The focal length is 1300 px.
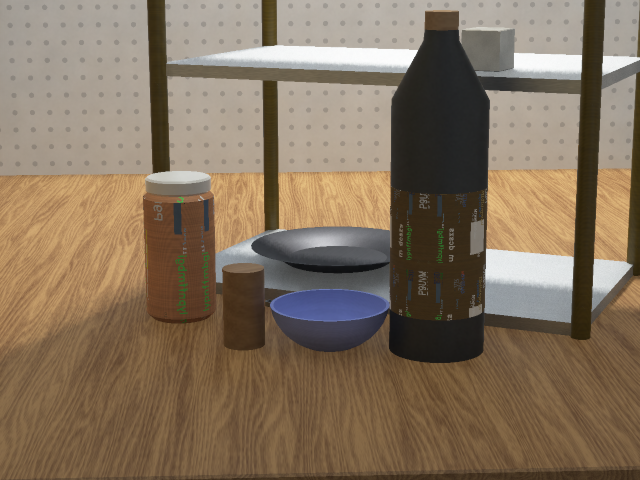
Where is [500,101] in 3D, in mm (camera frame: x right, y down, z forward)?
(297, -228, 2144)

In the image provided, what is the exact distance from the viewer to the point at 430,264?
1.157 m

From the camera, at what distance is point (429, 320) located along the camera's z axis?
116.9cm

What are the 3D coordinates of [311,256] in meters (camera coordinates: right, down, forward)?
(-0.010, 0.019, 1.504)

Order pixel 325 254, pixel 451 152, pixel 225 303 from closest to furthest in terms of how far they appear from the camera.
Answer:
1. pixel 451 152
2. pixel 225 303
3. pixel 325 254

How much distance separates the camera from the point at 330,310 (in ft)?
4.179

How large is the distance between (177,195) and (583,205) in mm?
388

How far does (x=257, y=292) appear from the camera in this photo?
1208mm

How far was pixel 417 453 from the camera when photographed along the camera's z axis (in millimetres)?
969

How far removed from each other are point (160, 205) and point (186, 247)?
0.048 metres

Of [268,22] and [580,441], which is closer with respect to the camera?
[580,441]

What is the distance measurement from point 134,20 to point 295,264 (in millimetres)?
794

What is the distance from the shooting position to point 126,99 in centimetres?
211.5

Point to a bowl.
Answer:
(329, 309)

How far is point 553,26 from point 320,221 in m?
0.606

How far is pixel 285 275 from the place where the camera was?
1435 mm

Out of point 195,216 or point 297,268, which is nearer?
point 195,216

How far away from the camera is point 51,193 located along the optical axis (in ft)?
6.491

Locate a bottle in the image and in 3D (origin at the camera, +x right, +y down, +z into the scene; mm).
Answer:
[438, 201], at (104, -34, 1144)
